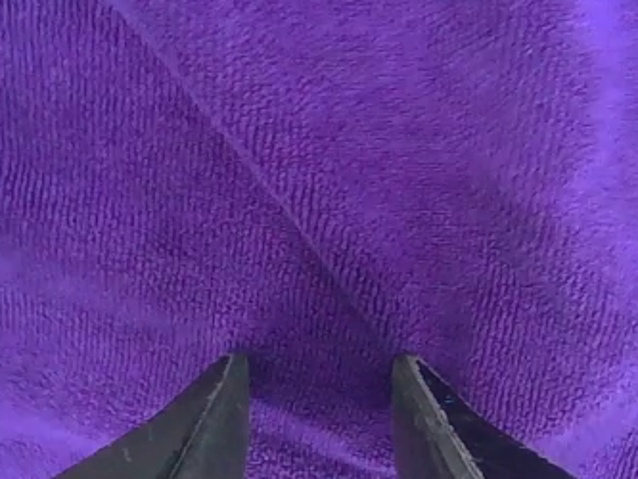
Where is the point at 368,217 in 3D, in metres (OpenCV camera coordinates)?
(0.009, -0.004, 0.133)

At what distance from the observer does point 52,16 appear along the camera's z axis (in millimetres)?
125

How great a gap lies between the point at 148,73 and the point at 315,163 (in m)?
0.031

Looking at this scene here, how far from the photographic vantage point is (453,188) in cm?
12.8

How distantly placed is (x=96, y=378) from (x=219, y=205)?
0.156 ft

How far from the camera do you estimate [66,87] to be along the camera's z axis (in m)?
0.130

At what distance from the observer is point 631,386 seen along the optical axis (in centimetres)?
13.8

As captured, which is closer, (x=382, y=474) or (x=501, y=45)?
(x=501, y=45)

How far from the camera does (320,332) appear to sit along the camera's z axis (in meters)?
0.145

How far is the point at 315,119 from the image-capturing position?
0.126m

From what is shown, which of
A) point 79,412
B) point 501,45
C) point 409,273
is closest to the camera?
point 501,45

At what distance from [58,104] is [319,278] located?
5.5 centimetres

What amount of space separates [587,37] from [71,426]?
0.127 metres

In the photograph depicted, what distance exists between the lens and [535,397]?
139 millimetres

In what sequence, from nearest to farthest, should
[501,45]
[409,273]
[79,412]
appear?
[501,45] < [409,273] < [79,412]

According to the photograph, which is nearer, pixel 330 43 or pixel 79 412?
pixel 330 43

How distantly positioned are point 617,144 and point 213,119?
0.217ft

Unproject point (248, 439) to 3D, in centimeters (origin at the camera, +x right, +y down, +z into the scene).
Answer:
(-1.4, 3.8, 14.2)

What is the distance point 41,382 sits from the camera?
15.5 centimetres

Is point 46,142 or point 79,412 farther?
point 79,412

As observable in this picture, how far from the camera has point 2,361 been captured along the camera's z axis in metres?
0.154

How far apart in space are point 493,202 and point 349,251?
0.088 feet

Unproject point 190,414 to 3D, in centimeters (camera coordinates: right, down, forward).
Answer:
(-1.9, 2.5, 10.8)
